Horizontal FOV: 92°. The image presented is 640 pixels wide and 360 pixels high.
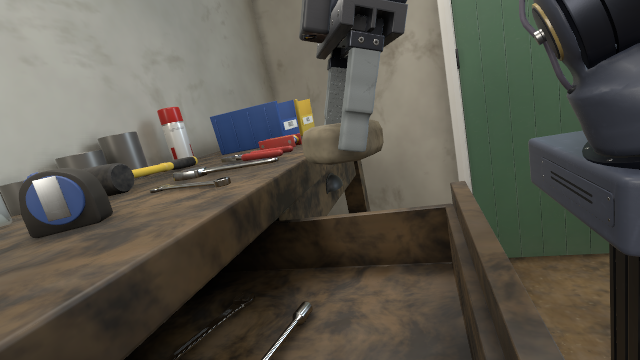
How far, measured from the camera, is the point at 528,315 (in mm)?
155

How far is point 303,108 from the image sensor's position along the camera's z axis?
1.20 metres

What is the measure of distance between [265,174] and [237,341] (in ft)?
0.67

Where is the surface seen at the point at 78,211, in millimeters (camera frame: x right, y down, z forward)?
(-259, 34, 330)

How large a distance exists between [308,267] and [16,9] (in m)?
0.86

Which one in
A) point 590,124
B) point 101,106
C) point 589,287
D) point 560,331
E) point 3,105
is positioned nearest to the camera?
point 590,124

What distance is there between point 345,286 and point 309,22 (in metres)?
0.31

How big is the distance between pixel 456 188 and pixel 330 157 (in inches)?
7.67

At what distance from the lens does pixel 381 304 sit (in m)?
0.35

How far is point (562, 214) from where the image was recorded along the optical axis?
4.884 feet

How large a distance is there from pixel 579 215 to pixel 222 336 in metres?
0.45

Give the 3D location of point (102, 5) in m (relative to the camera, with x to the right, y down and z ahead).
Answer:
(-0.621, -0.498, 0.878)

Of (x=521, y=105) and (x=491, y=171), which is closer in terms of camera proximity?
(x=521, y=105)

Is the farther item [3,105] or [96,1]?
[96,1]

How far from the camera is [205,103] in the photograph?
124.8cm

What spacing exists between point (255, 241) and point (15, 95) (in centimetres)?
64.1

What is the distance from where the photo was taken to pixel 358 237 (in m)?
0.43

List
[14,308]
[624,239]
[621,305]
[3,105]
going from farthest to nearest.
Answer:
[3,105] > [621,305] > [624,239] > [14,308]

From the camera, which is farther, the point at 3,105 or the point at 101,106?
the point at 101,106

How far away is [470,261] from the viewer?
25.8 centimetres

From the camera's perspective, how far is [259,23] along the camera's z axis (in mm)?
1768

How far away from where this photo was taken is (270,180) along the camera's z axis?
14.88 inches

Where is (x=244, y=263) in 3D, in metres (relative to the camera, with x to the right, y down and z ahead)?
(-0.123, 0.137, 0.503)
